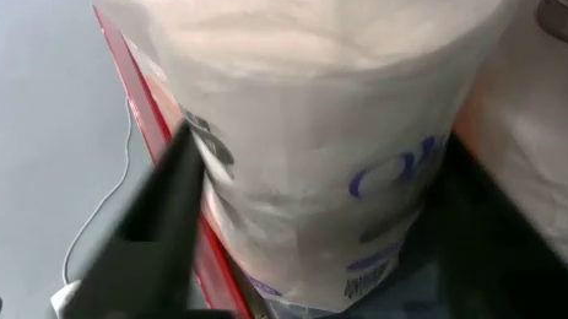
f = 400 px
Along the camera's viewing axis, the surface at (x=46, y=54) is 5.1 feet out.
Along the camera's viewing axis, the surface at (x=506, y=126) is 0.4 feet out.
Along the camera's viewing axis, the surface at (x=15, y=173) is 4.3 feet out.
